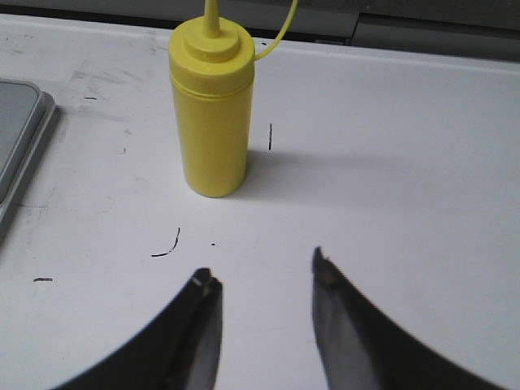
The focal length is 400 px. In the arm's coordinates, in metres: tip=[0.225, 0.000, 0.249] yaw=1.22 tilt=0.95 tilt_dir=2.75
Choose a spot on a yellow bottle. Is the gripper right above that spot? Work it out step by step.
Yellow bottle: at (210, 113)
Spot straight below the gripper: below the image
Gap right in the image ~ -0.033 m
Gap up in the image ~ 0.171 m
Image right, in the arm's axes = (cos(yaw), sin(yaw)) = (cos(1.22), sin(1.22)) = (0.344, 0.939)
Image up, in the arm's axes = (-sin(yaw), cos(yaw)) = (-0.939, 0.344)
Move = gap right * image right + gap up * image up = -0.033 * (0.344, 0.939) + 0.171 * (-0.939, 0.344) = (-0.172, 0.028) m
Goal = tip + move = (0.225, 0.000) + (-0.172, 0.028) = (0.053, 0.028) m
Length of the move = sqrt((-0.172)**2 + 0.028**2) = 0.174 m
Lined up (within 0.02 m)? 0.174 >= 0.02, so no
